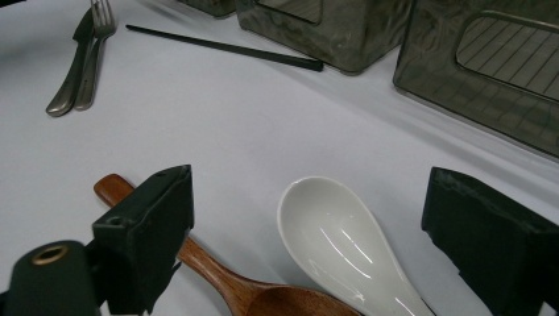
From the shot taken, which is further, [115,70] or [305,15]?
[115,70]

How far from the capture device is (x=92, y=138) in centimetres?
20.4

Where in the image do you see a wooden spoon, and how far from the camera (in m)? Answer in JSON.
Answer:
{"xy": [205, 263], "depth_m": 0.125}

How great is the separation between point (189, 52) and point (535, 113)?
265 millimetres

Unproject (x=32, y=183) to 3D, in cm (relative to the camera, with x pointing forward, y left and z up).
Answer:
(18.1, 15.7, -1.6)

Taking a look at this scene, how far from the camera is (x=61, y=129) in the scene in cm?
21.5

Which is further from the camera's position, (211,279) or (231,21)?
(231,21)

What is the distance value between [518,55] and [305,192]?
0.209 m

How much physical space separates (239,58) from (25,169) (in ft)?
0.581

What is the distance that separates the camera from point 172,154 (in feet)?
0.607

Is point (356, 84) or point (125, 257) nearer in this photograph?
point (125, 257)

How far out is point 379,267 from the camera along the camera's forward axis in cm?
12.0

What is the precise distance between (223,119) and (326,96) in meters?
0.076

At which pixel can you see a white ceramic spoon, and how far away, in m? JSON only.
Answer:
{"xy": [343, 242], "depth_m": 0.128}

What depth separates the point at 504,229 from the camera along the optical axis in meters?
0.063

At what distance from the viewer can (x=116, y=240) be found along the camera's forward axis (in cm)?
5.7

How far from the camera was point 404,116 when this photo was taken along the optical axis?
187 millimetres

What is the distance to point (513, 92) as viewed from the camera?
15.0 centimetres

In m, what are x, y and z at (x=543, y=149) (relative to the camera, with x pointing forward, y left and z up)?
(0.155, -0.144, 0.005)
